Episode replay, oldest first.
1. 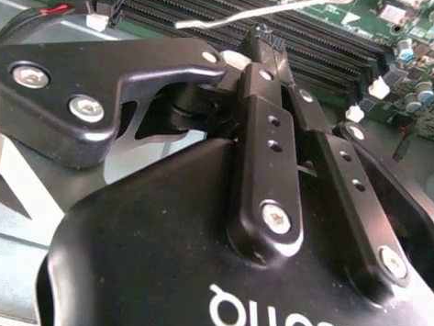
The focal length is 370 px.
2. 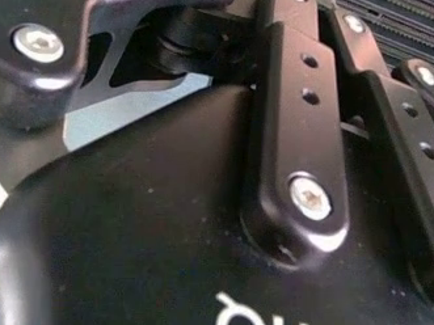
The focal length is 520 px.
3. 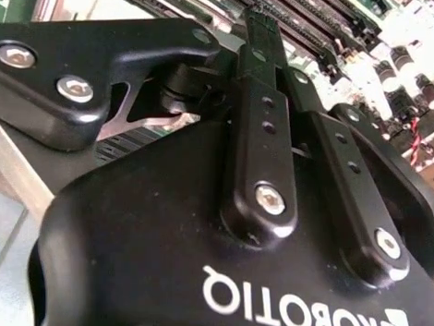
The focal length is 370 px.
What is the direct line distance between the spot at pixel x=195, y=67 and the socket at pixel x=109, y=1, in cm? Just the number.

7.2

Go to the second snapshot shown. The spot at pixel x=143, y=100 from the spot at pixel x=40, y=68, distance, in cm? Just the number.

8.5

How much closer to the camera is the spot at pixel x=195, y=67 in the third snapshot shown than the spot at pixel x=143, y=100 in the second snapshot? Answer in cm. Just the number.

4.8

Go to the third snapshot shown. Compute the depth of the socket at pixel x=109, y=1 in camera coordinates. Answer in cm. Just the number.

15.0

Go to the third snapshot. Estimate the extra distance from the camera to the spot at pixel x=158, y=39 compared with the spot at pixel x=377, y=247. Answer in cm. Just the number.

3.0

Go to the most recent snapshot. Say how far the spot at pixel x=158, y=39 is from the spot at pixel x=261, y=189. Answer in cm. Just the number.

5.3

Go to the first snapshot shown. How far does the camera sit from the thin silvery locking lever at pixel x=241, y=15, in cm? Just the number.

17.1

